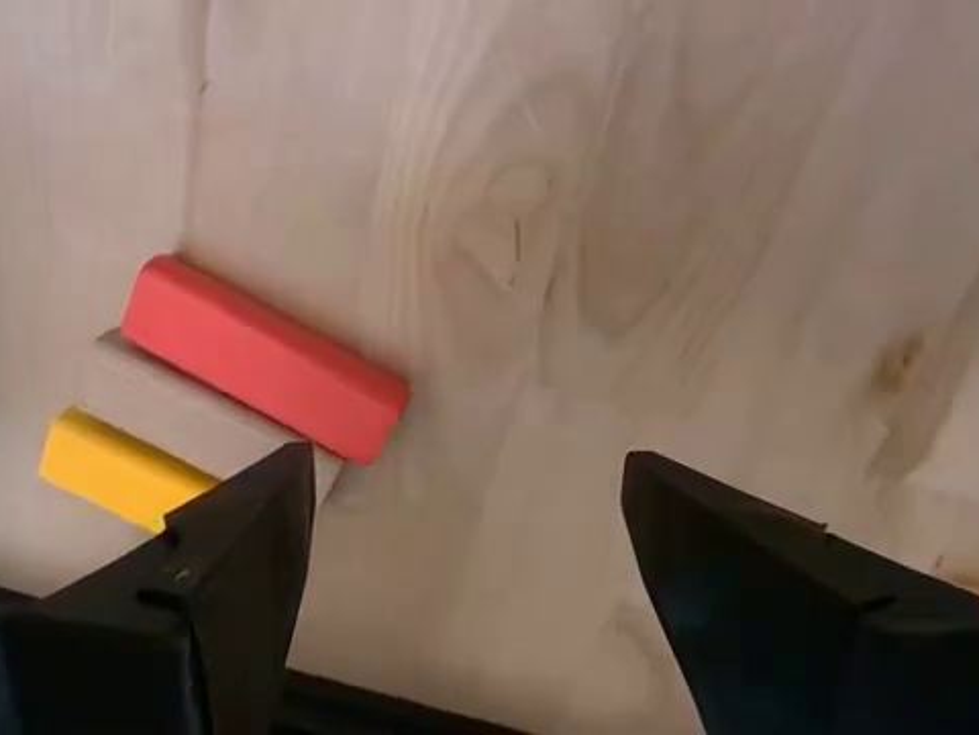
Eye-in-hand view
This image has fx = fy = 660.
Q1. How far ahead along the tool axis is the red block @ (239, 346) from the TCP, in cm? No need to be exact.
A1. 7cm

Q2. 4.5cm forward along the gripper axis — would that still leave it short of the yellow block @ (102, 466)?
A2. yes

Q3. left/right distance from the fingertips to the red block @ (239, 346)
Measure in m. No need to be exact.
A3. left by 0.06m

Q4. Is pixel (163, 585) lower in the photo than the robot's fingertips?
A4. yes

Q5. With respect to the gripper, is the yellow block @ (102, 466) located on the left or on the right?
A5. left

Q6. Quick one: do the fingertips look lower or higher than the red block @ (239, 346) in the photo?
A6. lower

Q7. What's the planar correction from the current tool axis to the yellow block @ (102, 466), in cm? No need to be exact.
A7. left by 10cm; down by 4cm

